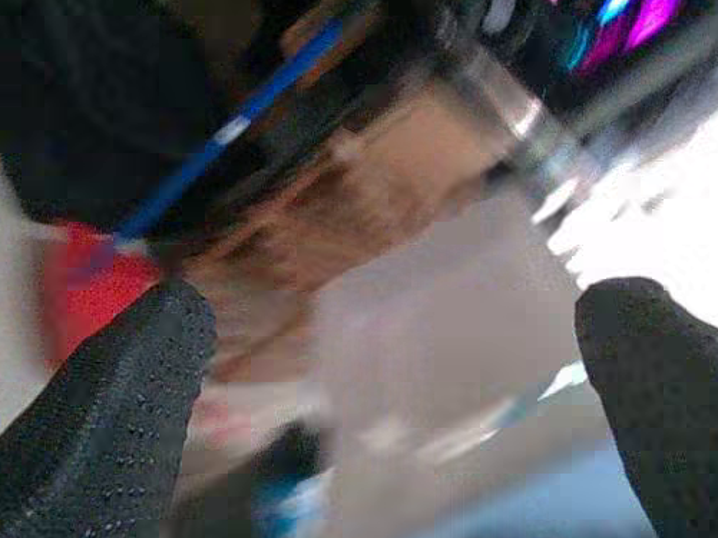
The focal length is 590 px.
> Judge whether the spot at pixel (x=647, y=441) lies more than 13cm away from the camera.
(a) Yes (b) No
(b) No
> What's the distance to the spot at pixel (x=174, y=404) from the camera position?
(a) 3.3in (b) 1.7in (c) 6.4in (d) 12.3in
(a) 3.3in
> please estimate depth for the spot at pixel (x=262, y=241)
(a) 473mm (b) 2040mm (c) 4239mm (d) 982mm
(d) 982mm
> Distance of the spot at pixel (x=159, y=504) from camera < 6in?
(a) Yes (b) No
(a) Yes
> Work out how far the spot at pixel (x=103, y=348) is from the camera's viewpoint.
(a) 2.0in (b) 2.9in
(b) 2.9in
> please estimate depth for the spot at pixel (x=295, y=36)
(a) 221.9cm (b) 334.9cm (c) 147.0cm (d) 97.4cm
(d) 97.4cm
